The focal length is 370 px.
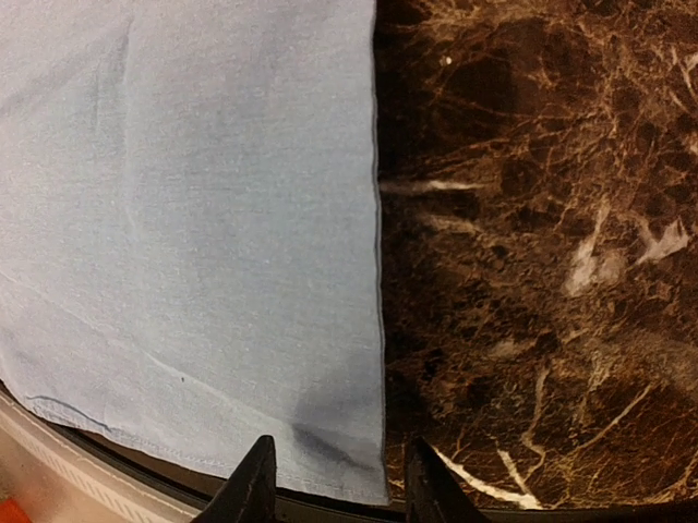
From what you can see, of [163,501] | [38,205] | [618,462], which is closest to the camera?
[618,462]

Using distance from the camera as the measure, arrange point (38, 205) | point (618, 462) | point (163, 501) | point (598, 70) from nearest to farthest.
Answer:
point (598, 70)
point (618, 462)
point (38, 205)
point (163, 501)

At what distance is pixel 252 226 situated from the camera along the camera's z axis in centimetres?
10.2

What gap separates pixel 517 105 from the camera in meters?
0.081

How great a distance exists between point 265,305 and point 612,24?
0.127m

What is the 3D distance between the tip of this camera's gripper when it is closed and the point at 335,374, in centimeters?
2.3

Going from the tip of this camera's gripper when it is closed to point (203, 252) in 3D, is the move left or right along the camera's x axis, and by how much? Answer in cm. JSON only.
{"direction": "left", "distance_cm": 4.2}

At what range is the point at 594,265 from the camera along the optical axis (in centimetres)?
8.5

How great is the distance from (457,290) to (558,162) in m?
0.044

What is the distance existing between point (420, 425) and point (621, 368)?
68 millimetres

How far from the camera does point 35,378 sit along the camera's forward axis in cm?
15.8

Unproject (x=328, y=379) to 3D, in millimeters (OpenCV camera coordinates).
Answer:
(-3, 35, 108)

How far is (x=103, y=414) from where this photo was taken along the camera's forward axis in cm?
14.4

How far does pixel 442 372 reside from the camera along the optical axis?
0.106 metres

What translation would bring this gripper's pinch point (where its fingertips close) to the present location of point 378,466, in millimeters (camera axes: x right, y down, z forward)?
(13, 18, 21)

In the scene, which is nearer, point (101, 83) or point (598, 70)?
point (598, 70)

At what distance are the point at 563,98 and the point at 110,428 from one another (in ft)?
0.714

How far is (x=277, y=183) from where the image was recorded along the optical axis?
0.098 m

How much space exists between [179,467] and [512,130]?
0.654ft

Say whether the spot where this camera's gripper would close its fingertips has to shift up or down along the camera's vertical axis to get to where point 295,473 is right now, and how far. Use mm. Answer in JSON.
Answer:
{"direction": "down", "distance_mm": 27}

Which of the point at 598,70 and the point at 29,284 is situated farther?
the point at 29,284

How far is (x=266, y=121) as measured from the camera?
0.306 feet

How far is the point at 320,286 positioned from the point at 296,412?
0.148 feet

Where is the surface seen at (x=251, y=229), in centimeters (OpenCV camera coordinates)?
(-2.5, -0.9, 10.3)

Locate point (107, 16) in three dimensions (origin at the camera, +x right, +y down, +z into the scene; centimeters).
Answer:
(-8.5, -9.0, 9.8)

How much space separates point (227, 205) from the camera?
0.103 meters

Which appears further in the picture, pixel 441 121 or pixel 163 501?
pixel 163 501
